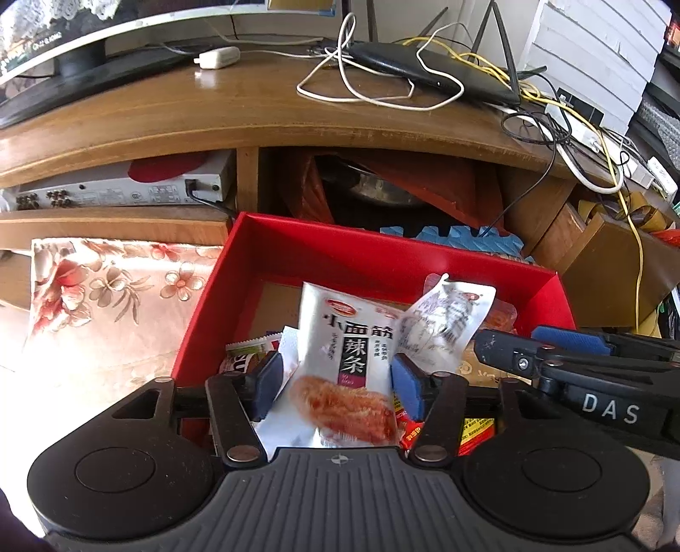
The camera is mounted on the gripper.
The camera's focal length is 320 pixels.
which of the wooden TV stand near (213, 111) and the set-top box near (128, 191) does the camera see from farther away set-top box
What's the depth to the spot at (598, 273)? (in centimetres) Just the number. 34.9
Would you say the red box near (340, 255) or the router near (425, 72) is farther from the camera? router
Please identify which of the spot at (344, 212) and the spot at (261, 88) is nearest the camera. spot at (261, 88)
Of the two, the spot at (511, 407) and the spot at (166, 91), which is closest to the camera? spot at (511, 407)
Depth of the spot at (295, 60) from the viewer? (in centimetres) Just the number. 36.1
